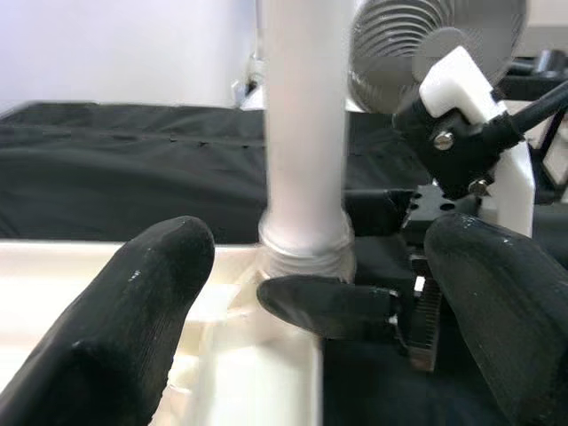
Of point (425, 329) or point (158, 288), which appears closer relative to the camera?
point (158, 288)

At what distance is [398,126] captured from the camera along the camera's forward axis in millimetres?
127

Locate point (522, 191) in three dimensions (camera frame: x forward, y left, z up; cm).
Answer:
(12.2, -8.0, 0.7)

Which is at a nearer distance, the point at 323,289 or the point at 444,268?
the point at 444,268

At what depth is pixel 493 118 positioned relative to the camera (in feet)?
0.369

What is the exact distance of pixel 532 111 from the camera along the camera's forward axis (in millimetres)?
105

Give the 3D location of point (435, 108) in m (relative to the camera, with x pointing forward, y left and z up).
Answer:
(0.120, -0.050, 0.034)

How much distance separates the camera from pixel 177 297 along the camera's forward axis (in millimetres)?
75

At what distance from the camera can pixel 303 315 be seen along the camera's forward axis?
0.459 feet

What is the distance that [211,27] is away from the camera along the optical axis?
86.4 centimetres

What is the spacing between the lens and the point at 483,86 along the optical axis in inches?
4.63

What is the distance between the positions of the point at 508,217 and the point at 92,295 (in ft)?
0.428

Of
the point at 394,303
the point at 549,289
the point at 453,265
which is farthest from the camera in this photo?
the point at 394,303

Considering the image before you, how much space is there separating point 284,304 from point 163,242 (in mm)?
81

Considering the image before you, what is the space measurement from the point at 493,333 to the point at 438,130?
0.072m

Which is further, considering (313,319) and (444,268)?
(313,319)

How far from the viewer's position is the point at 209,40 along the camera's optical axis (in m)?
0.863

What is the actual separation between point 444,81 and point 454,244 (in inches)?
2.45

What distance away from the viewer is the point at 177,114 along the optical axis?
40.5 cm

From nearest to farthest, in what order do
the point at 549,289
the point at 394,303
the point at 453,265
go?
the point at 549,289 < the point at 453,265 < the point at 394,303

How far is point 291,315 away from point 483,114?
9.9cm

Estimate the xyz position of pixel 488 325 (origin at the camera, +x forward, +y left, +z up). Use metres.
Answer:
(0.071, -0.040, -0.022)

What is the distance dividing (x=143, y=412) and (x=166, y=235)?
0.034 meters
